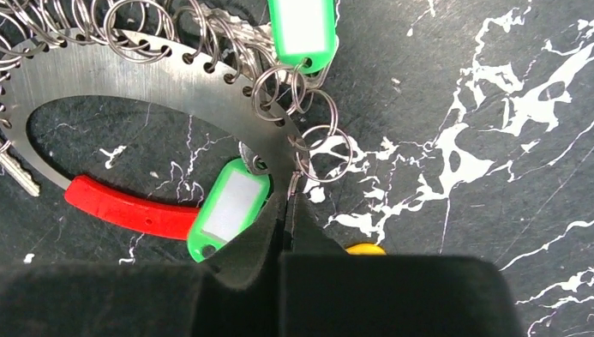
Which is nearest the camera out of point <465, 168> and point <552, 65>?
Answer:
point <552, 65>
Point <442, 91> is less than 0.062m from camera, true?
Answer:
no
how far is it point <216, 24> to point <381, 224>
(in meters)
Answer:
0.109
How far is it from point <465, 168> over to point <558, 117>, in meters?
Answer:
0.038
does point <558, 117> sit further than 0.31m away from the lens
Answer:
no
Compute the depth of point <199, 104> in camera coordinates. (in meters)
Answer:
0.144
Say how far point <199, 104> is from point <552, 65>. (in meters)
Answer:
0.131
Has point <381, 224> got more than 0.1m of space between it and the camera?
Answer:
yes
